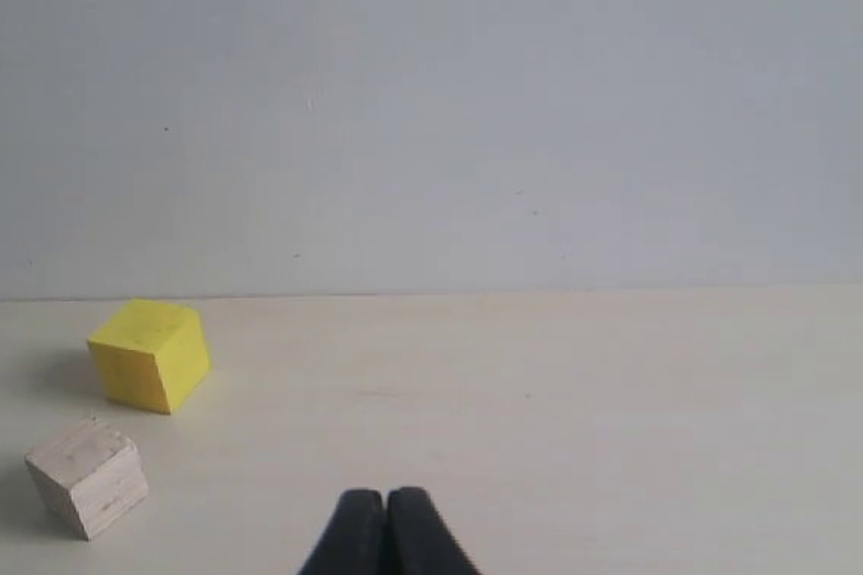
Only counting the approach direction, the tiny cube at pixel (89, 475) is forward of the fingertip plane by 30.9 centimetres.
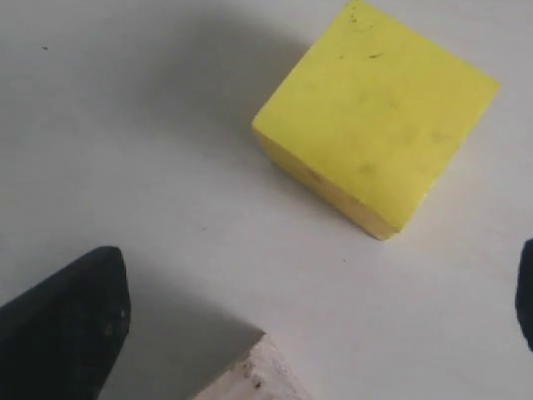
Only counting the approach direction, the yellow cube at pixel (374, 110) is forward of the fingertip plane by 4.9 centimetres.
